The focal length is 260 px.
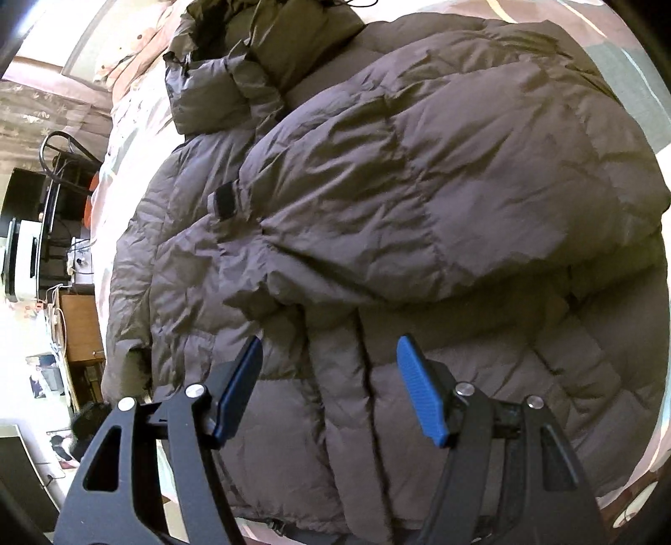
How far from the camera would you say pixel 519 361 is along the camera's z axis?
0.126m

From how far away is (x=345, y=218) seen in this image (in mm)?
143

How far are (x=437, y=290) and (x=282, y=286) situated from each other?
9.6 cm

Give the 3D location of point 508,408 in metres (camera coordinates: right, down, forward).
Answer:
(0.056, 0.043, 0.060)

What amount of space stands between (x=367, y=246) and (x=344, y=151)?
5.7 cm

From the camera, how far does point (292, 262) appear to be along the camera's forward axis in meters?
0.164

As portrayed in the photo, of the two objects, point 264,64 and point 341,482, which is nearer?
point 341,482

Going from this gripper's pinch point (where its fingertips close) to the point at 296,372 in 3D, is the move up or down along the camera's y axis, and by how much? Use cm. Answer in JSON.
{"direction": "down", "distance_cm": 4.1}

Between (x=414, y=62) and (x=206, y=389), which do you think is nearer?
(x=206, y=389)

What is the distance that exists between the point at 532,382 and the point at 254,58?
36.3 centimetres

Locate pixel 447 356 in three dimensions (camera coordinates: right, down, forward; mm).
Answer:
(74, 54, 148)

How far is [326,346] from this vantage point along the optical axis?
0.606 feet

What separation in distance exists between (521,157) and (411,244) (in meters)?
0.078

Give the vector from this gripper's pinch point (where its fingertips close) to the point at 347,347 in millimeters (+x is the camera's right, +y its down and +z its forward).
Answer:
(10, 16, 48)

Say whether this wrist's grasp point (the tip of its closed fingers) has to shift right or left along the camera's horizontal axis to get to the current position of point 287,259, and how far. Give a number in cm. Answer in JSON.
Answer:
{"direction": "left", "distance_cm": 3.0}

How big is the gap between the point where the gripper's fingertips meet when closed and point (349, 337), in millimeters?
51

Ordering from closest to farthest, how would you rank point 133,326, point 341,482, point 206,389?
point 206,389 < point 341,482 < point 133,326

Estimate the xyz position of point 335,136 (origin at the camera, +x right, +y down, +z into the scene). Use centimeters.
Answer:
(0.2, -8.0, 13.7)

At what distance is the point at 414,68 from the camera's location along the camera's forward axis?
0.403ft

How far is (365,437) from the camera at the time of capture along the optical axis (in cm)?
15.3

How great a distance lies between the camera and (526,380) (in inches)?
4.74

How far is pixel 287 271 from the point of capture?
16.5 centimetres

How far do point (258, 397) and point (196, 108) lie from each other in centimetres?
31.8

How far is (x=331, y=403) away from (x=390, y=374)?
0.050 meters

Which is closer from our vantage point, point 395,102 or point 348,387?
point 395,102

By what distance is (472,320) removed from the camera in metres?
0.147

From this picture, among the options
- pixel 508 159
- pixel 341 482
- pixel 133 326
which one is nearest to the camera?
pixel 508 159
